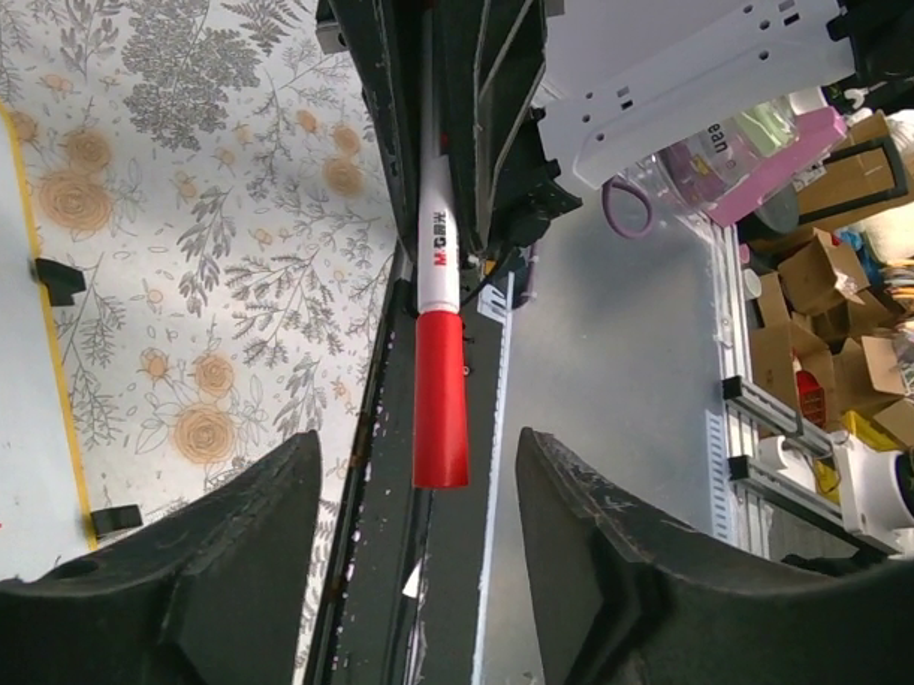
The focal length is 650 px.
What distance separates the red plastic cap from the camera?
A: 0.141 meters
B: 0.081 meters
A

What does the red plastic cap measure lengthwise?
A: 0.041 meters
B: 0.019 meters
C: 0.028 meters
D: 0.059 meters
A

Do you know how wide the red plastic cap is?
0.011 meters.

